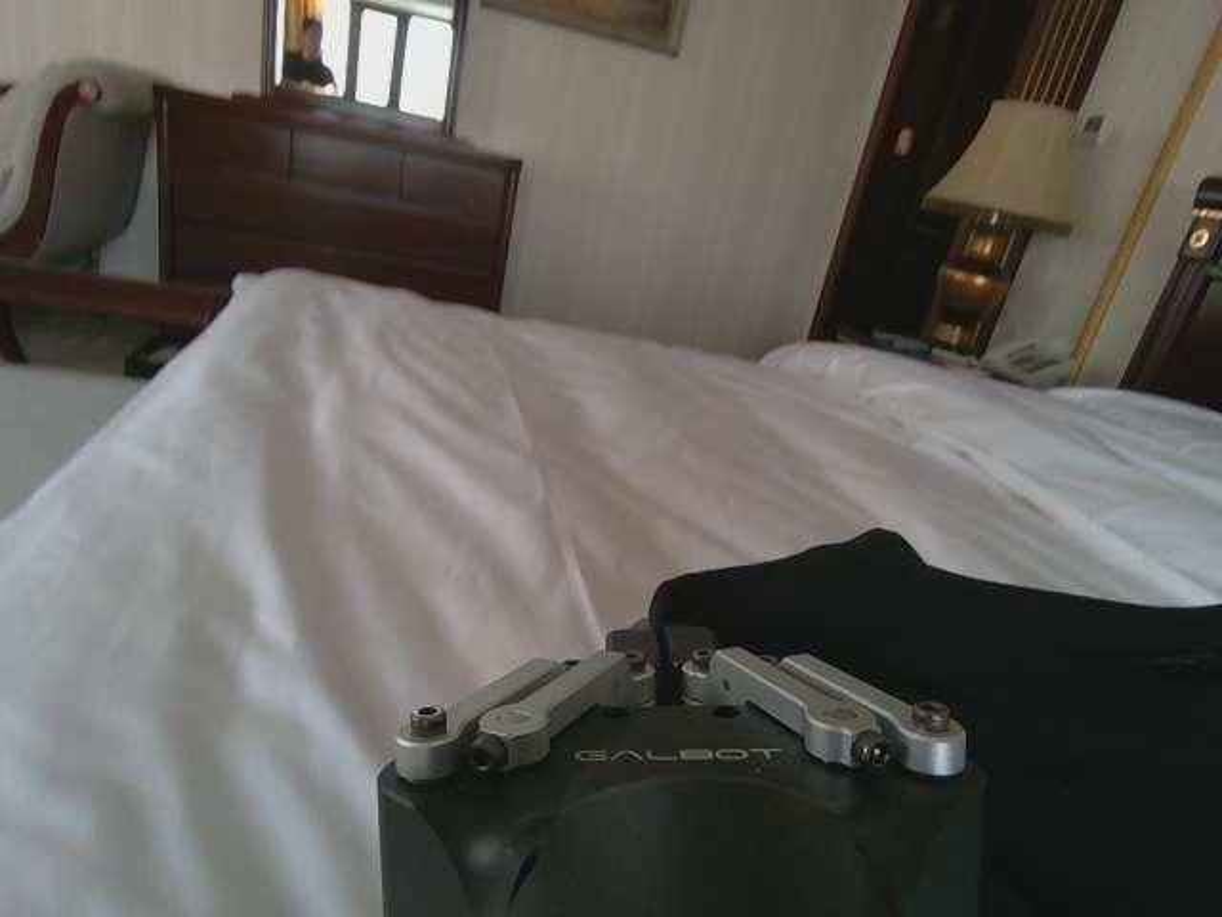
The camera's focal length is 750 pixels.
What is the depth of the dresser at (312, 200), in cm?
244.3
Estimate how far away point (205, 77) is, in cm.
274.3
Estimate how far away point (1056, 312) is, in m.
2.299
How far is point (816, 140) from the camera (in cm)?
336.1
